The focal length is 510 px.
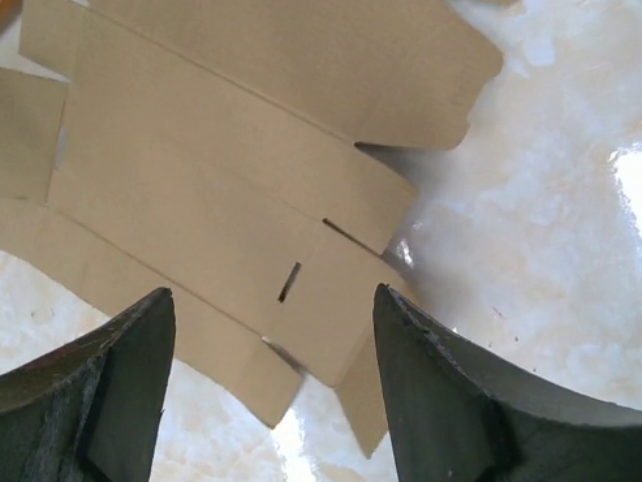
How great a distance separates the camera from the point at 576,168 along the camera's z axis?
0.846 ft

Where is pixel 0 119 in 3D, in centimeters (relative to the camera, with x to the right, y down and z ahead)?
(-19.8, -7.5, 29.8)

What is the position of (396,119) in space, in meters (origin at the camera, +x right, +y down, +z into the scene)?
(0.040, -0.064, 0.271)

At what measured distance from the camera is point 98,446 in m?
0.083

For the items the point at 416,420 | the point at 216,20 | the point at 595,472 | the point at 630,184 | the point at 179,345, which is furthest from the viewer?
the point at 179,345

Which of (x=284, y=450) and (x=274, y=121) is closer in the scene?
(x=274, y=121)

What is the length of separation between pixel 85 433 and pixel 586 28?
27.5 centimetres

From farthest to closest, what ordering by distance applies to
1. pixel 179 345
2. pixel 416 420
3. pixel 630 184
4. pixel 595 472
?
pixel 179 345 > pixel 630 184 > pixel 416 420 > pixel 595 472

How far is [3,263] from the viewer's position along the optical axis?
412 mm

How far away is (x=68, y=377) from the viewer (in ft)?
0.260

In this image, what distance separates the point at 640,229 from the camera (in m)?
0.250

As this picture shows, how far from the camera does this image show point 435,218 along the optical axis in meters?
0.284

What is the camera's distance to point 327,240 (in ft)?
0.937

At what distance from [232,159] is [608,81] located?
0.195 m

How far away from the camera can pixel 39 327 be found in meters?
0.401

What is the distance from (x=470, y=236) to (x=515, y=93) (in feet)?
0.252

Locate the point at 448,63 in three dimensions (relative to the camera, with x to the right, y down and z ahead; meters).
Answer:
(0.066, -0.092, 0.266)

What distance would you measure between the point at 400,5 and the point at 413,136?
0.221ft

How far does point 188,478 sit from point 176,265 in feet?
0.512

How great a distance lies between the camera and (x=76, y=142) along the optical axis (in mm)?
315

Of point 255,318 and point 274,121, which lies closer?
point 274,121

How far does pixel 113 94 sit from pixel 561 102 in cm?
24.7

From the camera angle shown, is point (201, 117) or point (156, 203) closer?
point (201, 117)
